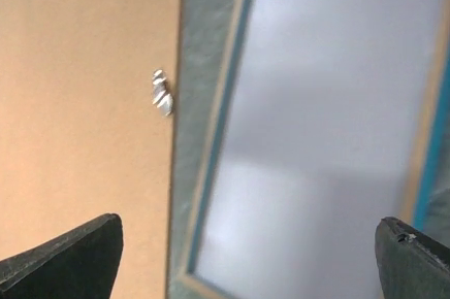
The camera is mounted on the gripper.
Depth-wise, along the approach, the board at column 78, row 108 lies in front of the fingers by 10.3 cm.
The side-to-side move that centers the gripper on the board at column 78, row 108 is 9.9 cm to the left.
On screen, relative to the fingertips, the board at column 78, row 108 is higher.
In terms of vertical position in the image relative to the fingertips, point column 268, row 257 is further down.
